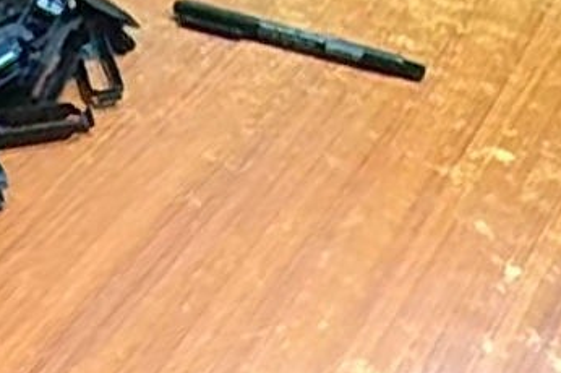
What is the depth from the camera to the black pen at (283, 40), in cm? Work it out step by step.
Opposite edges: (173, 9), (426, 73)
Real size parallel to the image plane ≈ 13.8 cm
Apparent size = √((426 - 173)² + (73 - 9)²) = 261 px
Focal length ≈ 1020 px
Depth = focal length · real size / apparent size = 1020 · 13.8 / 261 = 53.9 cm
